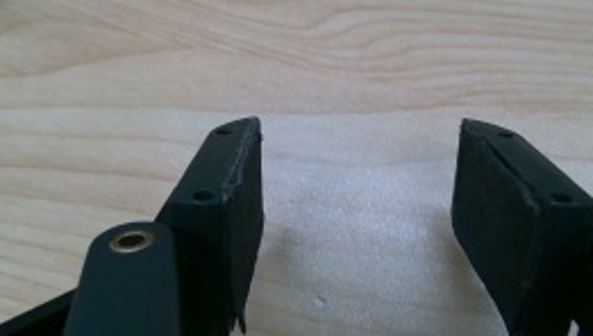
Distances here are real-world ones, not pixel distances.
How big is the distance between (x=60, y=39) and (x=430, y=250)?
129 millimetres

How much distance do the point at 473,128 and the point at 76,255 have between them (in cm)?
9.6

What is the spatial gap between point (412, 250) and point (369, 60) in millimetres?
57

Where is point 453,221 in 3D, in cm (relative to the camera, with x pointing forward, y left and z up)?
(11.8, -3.8, -1.3)

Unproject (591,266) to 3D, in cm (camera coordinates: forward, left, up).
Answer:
(7.0, -4.3, -1.4)

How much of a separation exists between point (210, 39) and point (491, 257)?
104 millimetres

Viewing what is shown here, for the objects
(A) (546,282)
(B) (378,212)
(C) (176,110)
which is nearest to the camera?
(A) (546,282)

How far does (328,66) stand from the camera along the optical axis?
5.54 inches

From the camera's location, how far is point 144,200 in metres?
0.127

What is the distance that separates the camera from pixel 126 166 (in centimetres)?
13.3

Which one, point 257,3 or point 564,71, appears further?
point 257,3

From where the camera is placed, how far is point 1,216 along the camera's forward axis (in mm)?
129

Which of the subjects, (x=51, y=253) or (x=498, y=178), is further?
(x=51, y=253)

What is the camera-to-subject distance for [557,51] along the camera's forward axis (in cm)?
13.6

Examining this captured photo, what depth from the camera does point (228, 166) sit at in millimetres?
84

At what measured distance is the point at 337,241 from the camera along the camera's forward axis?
0.384 ft

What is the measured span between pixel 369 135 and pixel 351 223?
25 mm

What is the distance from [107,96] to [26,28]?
45 millimetres

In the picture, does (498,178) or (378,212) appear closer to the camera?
(498,178)

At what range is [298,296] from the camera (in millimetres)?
112

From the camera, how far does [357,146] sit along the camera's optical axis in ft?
0.420

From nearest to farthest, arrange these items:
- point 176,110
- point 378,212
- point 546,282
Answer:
point 546,282 → point 378,212 → point 176,110

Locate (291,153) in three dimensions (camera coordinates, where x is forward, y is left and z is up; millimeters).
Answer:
(129, 1, 4)
